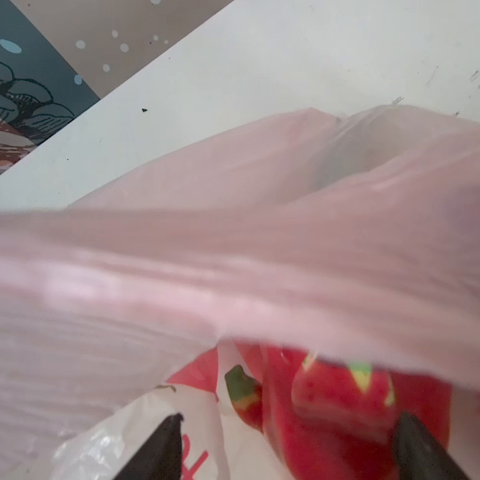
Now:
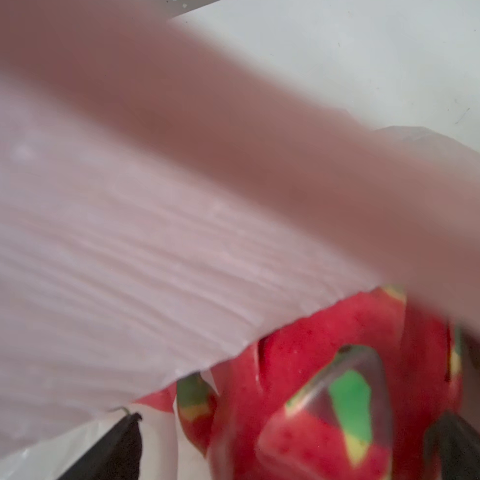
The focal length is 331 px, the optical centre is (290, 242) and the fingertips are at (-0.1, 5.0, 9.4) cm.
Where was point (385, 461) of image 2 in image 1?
[386, 381]
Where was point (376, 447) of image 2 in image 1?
[376, 373]
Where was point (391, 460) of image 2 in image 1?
[391, 379]
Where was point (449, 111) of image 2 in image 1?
[419, 74]
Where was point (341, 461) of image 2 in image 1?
[354, 392]
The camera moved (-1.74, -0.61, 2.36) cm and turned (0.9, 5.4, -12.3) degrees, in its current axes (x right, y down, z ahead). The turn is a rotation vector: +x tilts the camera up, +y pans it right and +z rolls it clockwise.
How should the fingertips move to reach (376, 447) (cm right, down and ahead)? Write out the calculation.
Match in image 1: (376, 373)
Lens distortion: small
Corrected for the turn = (376, 373) rotated by (-0.9, -5.4, 12.3) degrees = (314, 389)
Shift in x = 314 - 376 = -62 px
Pixels from centre = 314 - 290 = 24 px
Depth = (focal length * move right - pixels from centre * move ahead) / shift = (331 * (-1.74) - 24 * 2.36) / (-62) = (-575.94 - 56.64) / (-62) = -632.58 / (-62) = 10.2 cm
Right of the camera ≈ 2.7 cm
Down from the camera ≈ 6.0 cm
Offset = (right, down, depth) - fingertips = (2.7, 6.0, 10.2) - (-0.1, 5.0, 9.4) = (2.8, 1.0, 0.8) cm
Is that point where the fingertips would close? maybe
